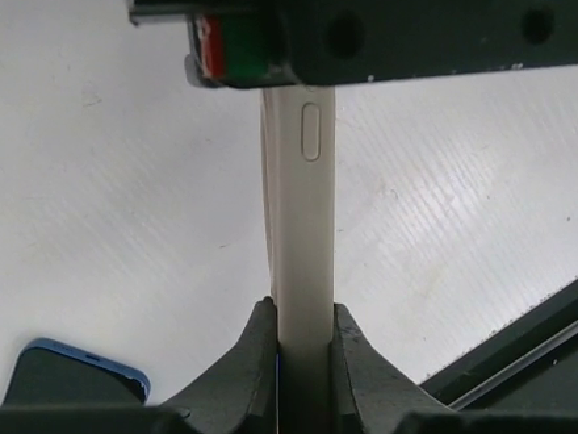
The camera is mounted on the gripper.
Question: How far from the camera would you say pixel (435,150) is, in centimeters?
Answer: The camera is 25.7 centimeters from pixel (435,150).

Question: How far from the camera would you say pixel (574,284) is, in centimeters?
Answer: The camera is 27.7 centimeters from pixel (574,284).

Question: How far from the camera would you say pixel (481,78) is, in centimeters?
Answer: The camera is 25.0 centimeters from pixel (481,78).

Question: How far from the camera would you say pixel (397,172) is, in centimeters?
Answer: The camera is 25.9 centimeters from pixel (397,172).

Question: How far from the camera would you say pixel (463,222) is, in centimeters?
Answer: The camera is 26.7 centimeters from pixel (463,222).

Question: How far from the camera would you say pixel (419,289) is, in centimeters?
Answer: The camera is 27.6 centimeters from pixel (419,289).

